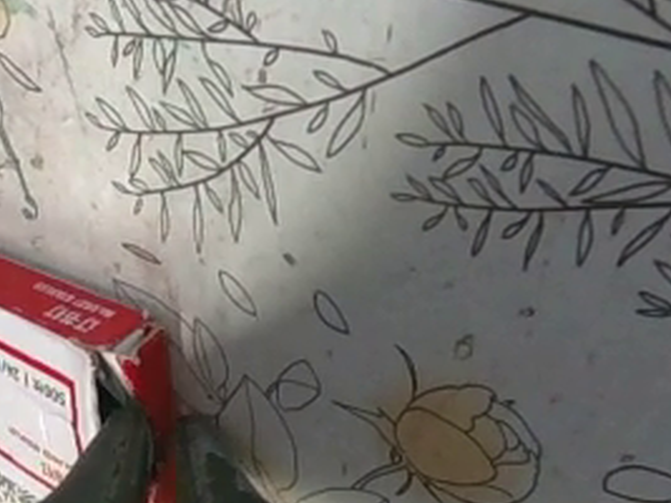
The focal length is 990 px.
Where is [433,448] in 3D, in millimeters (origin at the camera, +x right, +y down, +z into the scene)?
(11, 24, 119)

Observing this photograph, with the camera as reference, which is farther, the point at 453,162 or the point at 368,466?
the point at 368,466

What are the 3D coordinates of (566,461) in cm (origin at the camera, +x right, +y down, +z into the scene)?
(2.4, 2.2, 10.8)

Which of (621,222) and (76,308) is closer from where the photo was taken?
(621,222)

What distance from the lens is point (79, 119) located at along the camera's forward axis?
139mm

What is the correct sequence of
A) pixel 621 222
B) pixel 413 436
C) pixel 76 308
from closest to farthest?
1. pixel 621 222
2. pixel 413 436
3. pixel 76 308

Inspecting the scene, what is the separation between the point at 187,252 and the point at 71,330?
23 mm

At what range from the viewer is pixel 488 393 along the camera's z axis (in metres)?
0.11

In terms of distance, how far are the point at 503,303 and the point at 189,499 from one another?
0.126 ft

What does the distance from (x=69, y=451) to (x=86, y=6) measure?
0.07 m

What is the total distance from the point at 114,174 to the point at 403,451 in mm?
56

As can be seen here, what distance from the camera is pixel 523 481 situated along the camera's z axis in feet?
0.37

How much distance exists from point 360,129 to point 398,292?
0.02 m

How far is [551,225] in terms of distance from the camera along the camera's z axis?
9.9 cm

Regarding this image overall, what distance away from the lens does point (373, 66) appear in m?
0.10

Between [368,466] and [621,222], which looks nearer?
[621,222]

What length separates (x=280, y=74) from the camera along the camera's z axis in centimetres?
11.3

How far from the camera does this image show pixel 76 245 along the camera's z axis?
0.15m

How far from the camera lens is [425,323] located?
0.11 meters

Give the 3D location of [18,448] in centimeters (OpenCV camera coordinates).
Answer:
(-5.3, 3.3, 16.0)

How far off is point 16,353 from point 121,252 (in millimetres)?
25

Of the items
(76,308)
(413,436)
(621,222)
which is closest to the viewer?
(621,222)

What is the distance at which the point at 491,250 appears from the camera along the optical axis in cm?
10.4
